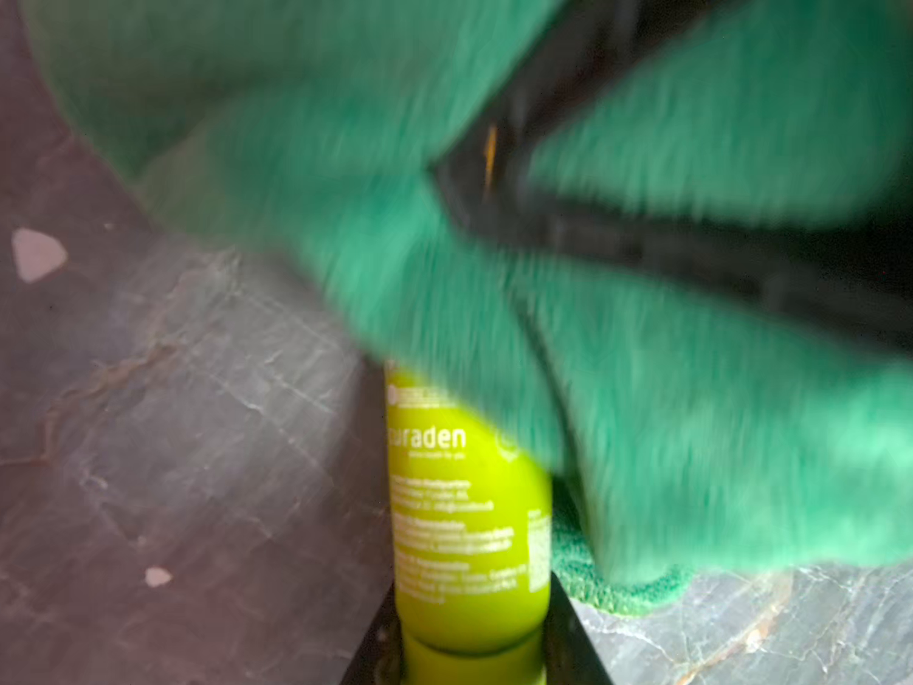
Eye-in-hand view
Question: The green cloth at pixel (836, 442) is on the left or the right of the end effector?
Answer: right

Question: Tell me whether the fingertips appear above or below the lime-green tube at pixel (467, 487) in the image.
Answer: below

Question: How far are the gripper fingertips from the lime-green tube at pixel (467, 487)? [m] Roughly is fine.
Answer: approx. 0.04 m

